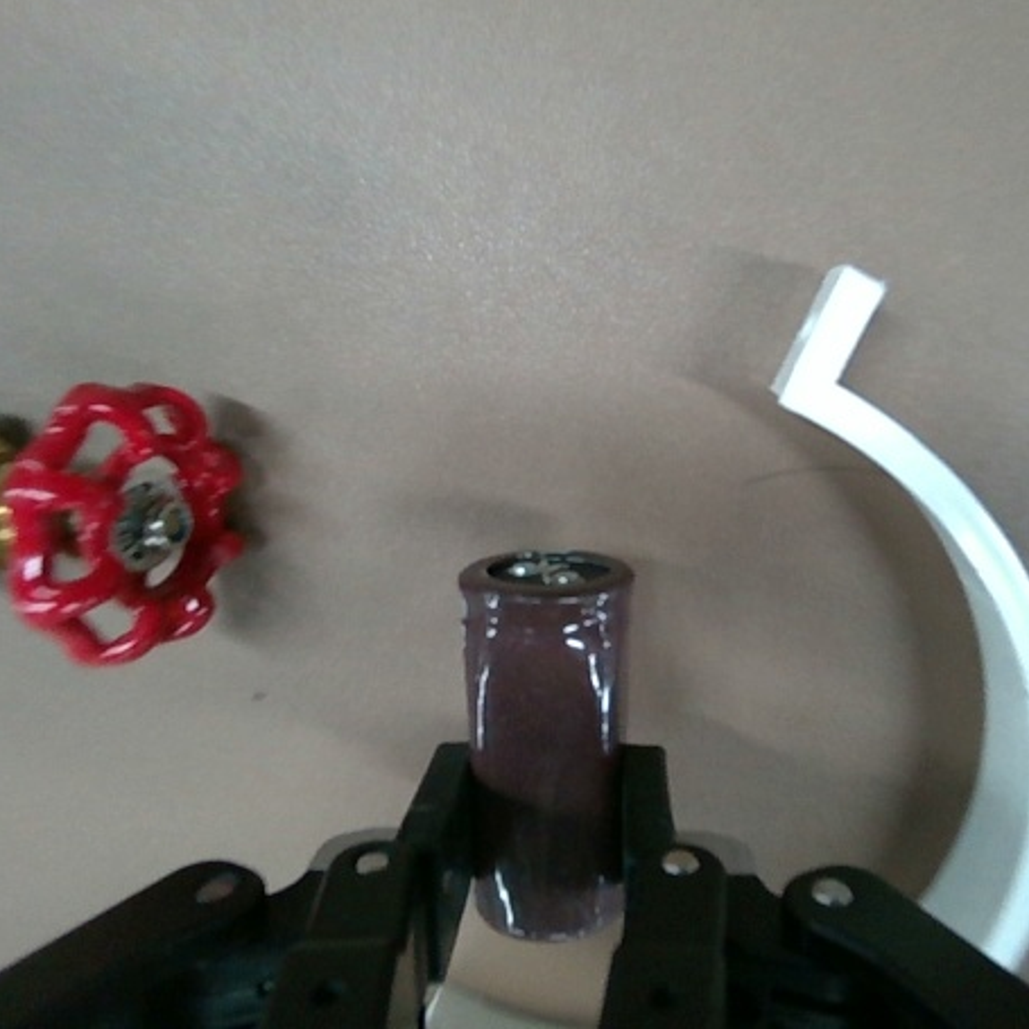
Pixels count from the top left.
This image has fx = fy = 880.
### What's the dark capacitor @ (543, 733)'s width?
Approx. 1.0in.

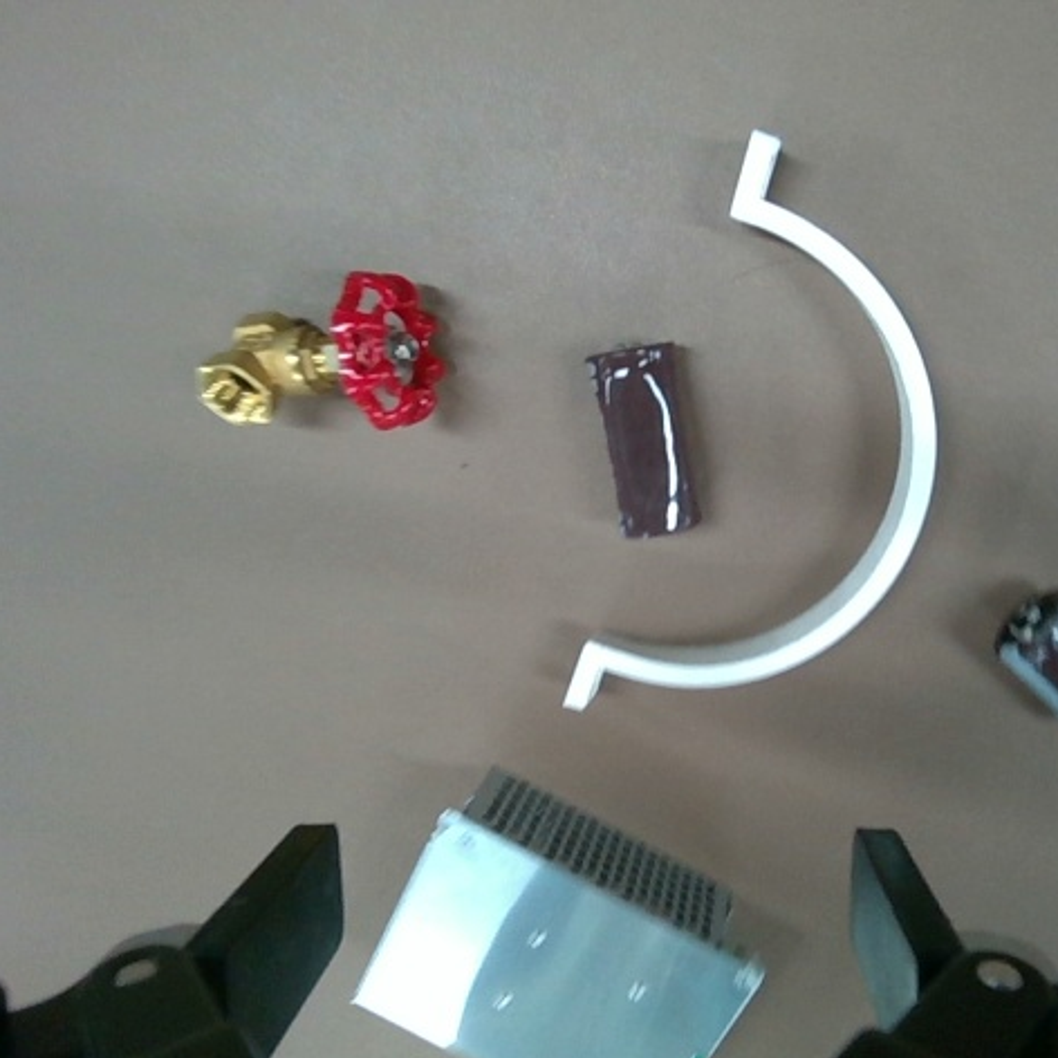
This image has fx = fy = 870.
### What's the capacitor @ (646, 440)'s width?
Approx. 1.0in.

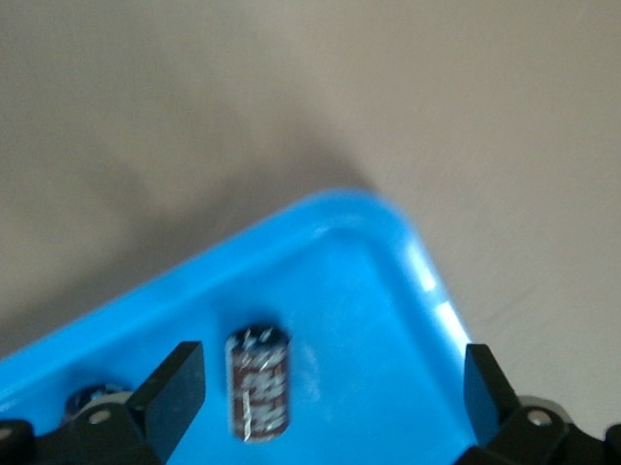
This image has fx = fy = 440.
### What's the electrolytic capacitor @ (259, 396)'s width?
Approx. 1.0in.

